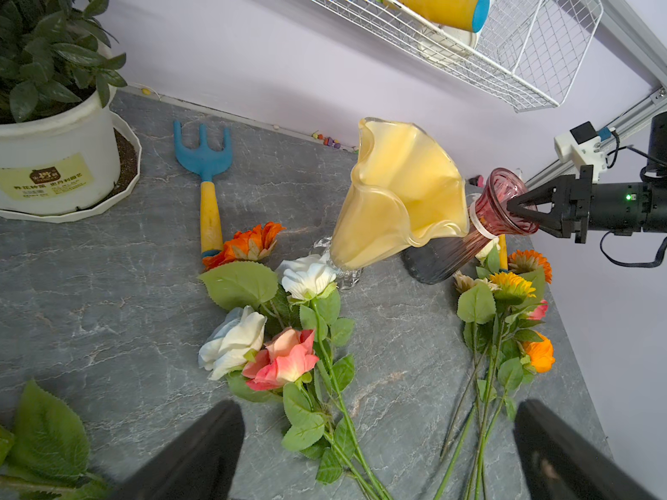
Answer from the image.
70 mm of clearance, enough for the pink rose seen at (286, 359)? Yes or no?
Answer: Yes
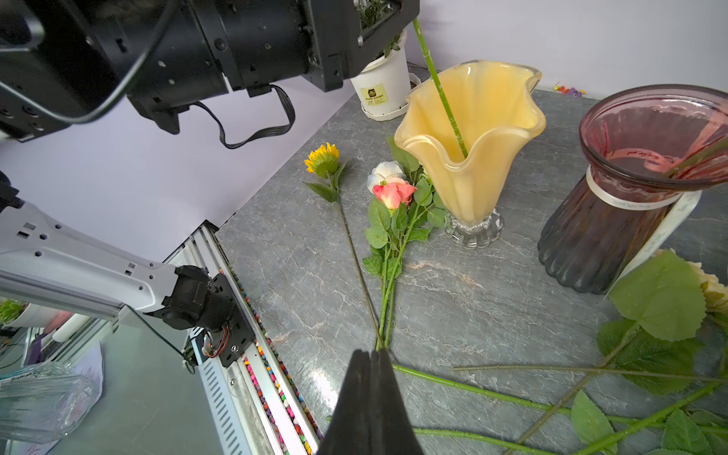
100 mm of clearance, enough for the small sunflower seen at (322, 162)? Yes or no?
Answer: Yes
